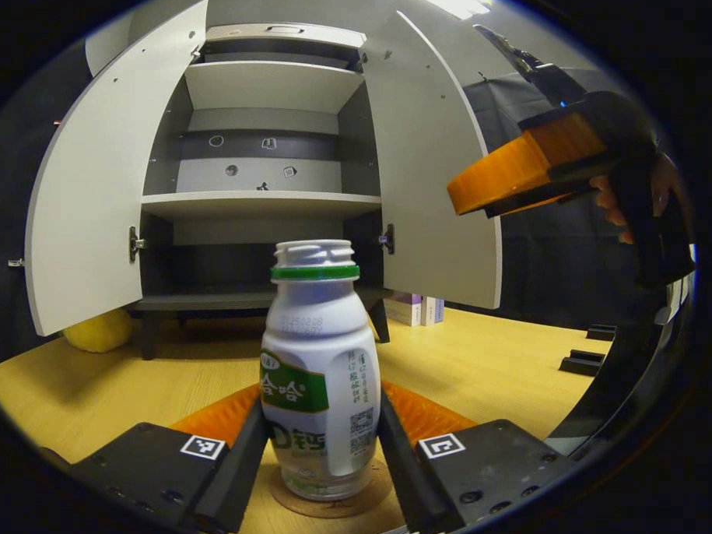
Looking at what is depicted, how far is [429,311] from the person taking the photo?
2.137 ft

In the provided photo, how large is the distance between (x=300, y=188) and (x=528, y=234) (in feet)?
3.238

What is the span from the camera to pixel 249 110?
1.998 feet

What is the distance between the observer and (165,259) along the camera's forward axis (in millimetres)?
463

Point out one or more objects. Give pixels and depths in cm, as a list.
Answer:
- wooden table [493, 363]: 39.2 cm

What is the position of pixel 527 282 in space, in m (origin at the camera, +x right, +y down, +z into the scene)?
(0.797, 0.081, 0.951)

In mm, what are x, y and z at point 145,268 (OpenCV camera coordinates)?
(-389, 3, 341)

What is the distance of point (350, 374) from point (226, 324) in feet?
2.148

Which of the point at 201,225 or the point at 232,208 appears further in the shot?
the point at 201,225

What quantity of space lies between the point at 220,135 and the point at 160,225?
39.1 centimetres

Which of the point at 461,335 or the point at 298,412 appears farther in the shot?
the point at 461,335

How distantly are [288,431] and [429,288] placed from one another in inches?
13.47

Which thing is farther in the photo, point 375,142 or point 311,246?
point 375,142

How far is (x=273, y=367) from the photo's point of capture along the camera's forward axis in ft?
0.286

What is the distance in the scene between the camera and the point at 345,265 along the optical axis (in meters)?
0.095

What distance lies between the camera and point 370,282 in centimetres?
57.0

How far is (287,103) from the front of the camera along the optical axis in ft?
2.035

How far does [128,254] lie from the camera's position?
0.264 meters
